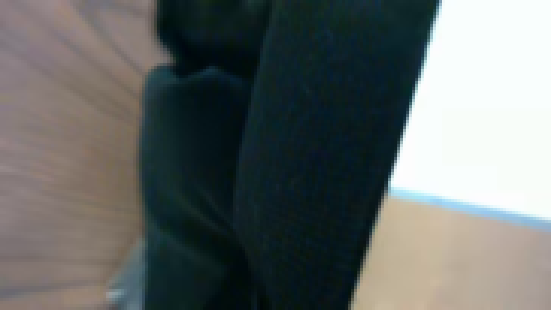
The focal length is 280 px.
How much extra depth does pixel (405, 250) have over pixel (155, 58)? 24.9 cm.
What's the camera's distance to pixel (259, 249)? 6.5 cm.
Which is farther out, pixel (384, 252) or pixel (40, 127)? Pixel (384, 252).
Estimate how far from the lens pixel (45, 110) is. 22.0 cm.
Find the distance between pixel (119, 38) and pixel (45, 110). 8.7 cm.
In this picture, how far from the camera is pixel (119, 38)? 25.0 cm.
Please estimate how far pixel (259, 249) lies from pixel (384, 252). 54.9 cm.
